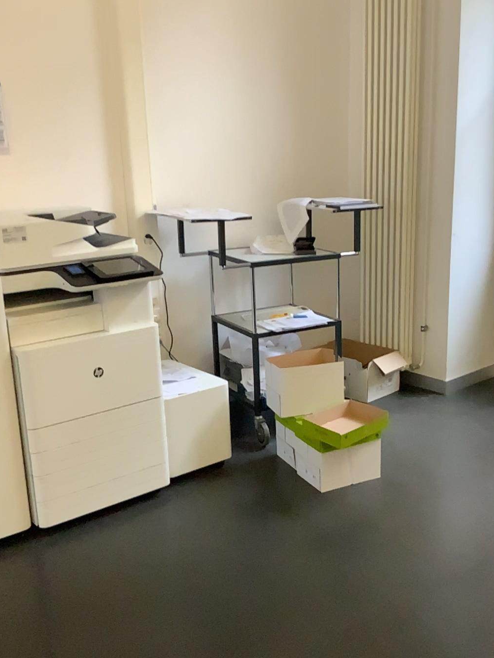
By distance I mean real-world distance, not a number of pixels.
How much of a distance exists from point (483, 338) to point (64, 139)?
262cm

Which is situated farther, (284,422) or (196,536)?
(284,422)

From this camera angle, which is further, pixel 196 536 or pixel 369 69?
pixel 369 69

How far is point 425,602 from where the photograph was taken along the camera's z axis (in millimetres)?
2463

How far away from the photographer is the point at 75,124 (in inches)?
144

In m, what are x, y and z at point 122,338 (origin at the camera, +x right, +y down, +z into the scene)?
(-0.48, 0.04, 3.07)

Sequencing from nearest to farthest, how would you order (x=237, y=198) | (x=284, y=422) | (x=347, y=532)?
(x=347, y=532) < (x=284, y=422) < (x=237, y=198)

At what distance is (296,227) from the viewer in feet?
13.3

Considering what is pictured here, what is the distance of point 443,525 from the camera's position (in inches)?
116

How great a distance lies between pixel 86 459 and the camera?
3106 mm

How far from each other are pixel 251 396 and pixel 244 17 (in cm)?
198

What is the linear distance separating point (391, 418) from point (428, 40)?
6.56 feet

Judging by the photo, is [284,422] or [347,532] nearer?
[347,532]

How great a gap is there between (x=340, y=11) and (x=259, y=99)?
0.77 m

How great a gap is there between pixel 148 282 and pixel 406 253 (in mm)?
1881

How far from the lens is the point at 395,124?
437 cm

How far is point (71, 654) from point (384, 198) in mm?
3119

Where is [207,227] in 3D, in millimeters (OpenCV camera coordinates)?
(-209, -541, 4223)

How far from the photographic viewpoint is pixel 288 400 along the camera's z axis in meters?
3.43

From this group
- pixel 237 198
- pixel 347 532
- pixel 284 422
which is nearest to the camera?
pixel 347 532

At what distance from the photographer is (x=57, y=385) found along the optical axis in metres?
2.98

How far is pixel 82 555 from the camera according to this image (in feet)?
9.34

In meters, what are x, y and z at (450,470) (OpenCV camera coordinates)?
(0.90, 0.63, 3.41)
